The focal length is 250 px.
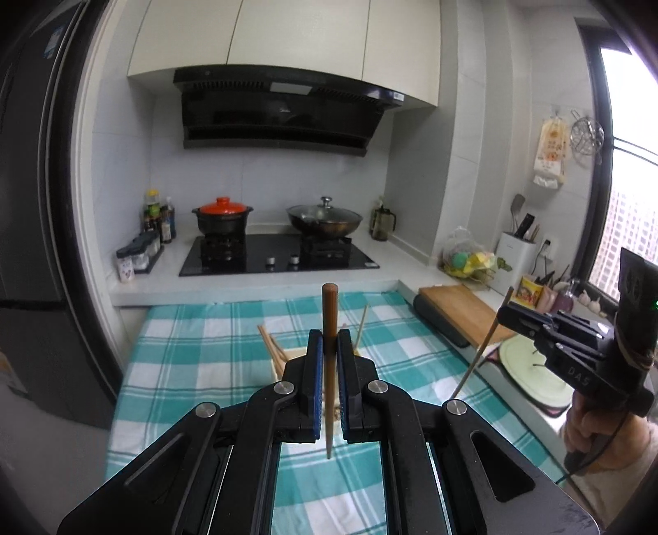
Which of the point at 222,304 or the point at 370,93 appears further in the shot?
the point at 370,93

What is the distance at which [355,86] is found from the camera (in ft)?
2.49

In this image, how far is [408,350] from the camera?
2.095ft

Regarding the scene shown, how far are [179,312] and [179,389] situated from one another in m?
0.29

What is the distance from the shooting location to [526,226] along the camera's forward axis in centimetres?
76.1

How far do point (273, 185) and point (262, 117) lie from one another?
362 millimetres

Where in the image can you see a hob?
[280, 255]

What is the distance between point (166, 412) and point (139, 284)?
480 millimetres

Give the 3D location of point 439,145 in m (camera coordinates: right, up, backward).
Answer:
(0.481, 0.541, -0.914)

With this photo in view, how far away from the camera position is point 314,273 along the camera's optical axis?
0.89m

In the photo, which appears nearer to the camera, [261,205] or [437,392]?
[437,392]

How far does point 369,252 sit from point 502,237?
60.8 cm

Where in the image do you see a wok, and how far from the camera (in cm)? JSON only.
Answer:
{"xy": [325, 222], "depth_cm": 92.1}

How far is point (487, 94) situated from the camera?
0.76 m

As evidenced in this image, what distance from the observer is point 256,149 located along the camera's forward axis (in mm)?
1080

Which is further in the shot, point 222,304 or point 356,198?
point 356,198

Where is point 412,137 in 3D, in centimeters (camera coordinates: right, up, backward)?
(41.8, 66.3, -107.6)

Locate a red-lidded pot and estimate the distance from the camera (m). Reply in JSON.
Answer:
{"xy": [222, 218], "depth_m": 0.848}

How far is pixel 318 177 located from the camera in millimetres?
1238

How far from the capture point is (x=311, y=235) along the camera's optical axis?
3.289 feet

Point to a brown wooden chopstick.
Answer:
(330, 312)
